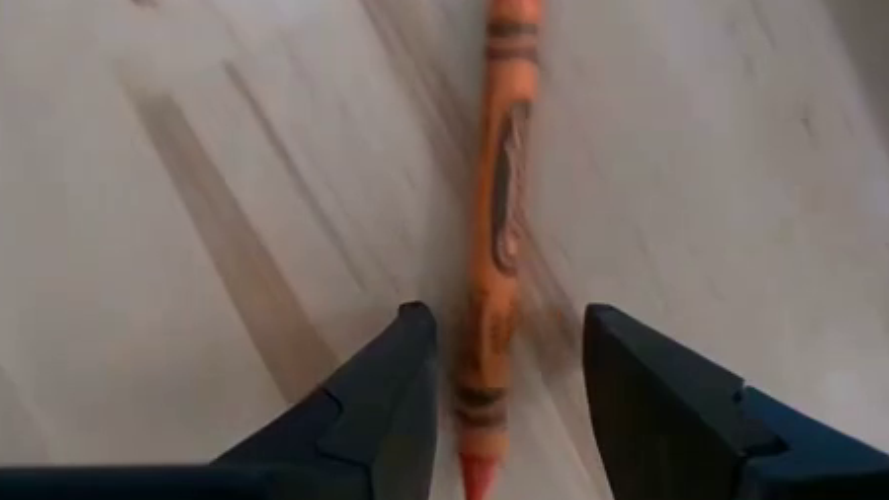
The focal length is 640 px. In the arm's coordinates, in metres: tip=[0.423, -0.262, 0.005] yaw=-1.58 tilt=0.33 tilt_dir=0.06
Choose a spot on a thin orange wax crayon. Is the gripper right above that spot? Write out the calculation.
Thin orange wax crayon: at (496, 222)
Spot straight below the gripper: (521, 329)
Error right in the picture ≈ -0.005 m
Error up in the picture ≈ 0.018 m
Picture right, in the arm's axes = (cos(yaw), sin(yaw)) = (cos(-1.58), sin(-1.58)) = (-0.009, -1.000)
Picture up, in the arm's axes = (-sin(yaw), cos(yaw)) = (1.000, -0.009)
Move = error right × picture right + error up × picture up = -0.005 × (-0.009, -1.000) + 0.018 × (1.000, -0.009) = (0.018, 0.005) m
Target = tip + move = (0.423, -0.262) + (0.018, 0.005) = (0.441, -0.257) m
Distance to move = √(0.018² + 0.005²) = 0.019 m
Lined up (within 0.02 m)? 0.019 < 0.02, so yes
